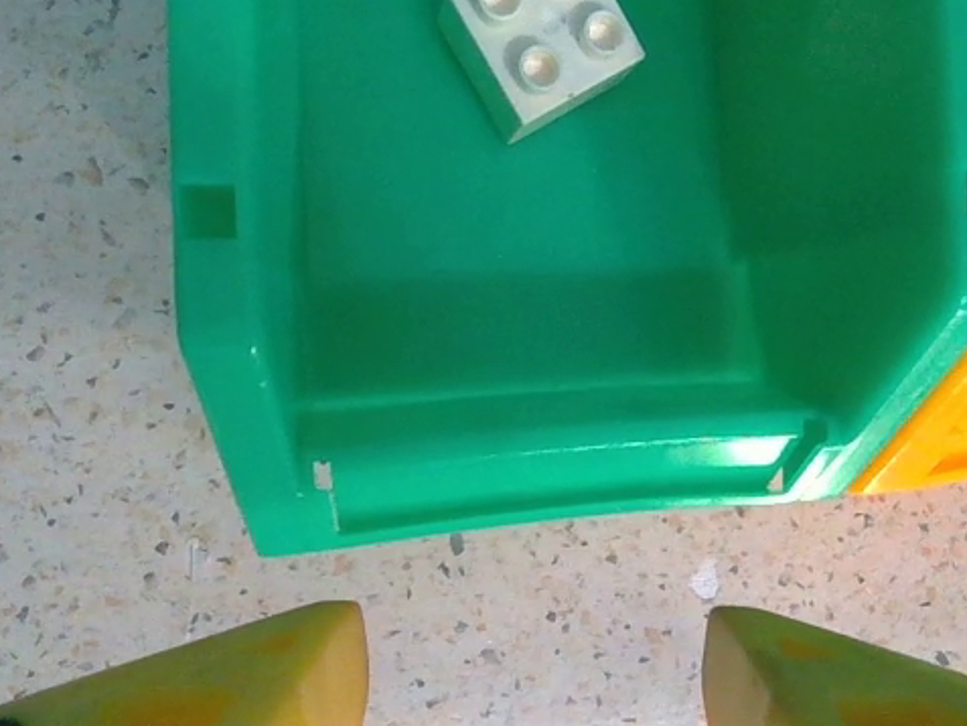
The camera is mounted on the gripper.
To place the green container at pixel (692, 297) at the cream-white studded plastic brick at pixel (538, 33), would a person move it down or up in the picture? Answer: up
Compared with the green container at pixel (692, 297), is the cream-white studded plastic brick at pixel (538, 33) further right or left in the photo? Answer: left
